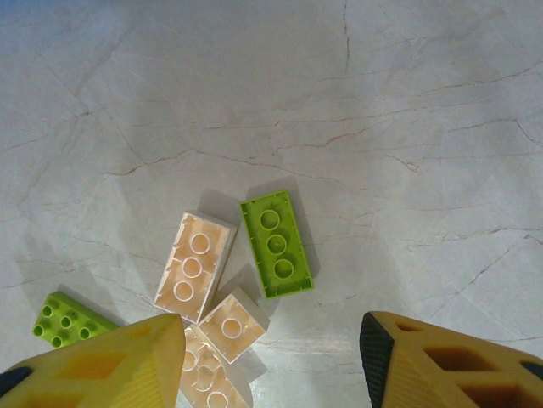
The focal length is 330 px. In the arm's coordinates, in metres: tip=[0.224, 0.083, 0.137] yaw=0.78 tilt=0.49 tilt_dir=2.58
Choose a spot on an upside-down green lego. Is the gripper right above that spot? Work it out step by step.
Upside-down green lego: pixel (277, 243)
Where the gripper would land: (294, 263)
Gap right in the picture ≈ -0.010 m
Gap up in the picture ≈ 0.013 m
Picture right, in the arm's axes = (cos(yaw), sin(yaw)) = (cos(0.78), sin(0.78)) = (0.711, 0.703)
Picture up, in the arm's axes = (-sin(yaw), cos(yaw)) = (-0.703, 0.711)
Move = gap right * picture right + gap up * picture up = -0.010 * (0.711, 0.703) + 0.013 * (-0.703, 0.711) = (-0.016, 0.002) m
Target = tip + move = (0.224, 0.083) + (-0.016, 0.002) = (0.208, 0.085) m
Distance to move = sqrt((-0.016)^2 + 0.002^2) = 0.016 m
Lined up (within 0.02 m)? 0.016 < 0.02, so yes
